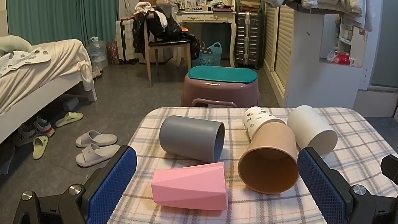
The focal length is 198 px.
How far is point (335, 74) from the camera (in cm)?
123.3
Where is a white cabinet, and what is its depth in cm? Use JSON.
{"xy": [320, 65], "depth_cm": 122.0}
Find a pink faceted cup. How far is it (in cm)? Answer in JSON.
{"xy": [189, 185], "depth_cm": 22.2}
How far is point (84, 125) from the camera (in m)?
1.249
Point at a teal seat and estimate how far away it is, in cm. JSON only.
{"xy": [222, 74], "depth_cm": 88.0}
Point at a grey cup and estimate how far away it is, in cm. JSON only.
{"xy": [192, 136], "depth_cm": 31.0}
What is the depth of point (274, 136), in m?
0.274
